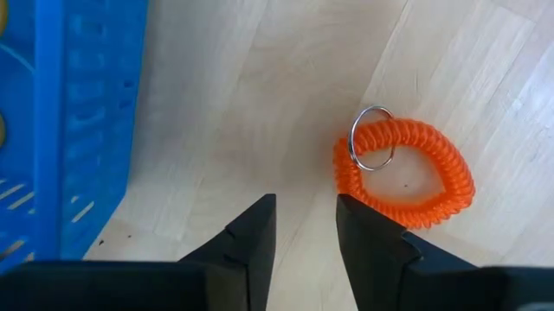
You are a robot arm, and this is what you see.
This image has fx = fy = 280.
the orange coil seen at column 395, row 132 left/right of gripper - right
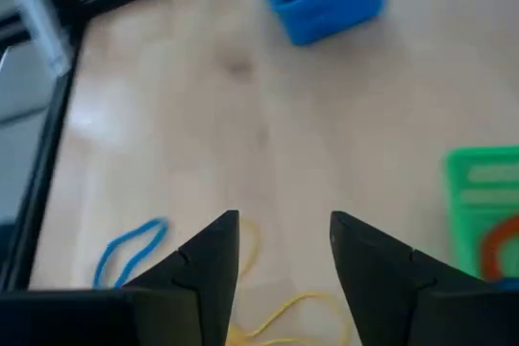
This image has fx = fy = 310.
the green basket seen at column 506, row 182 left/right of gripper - right
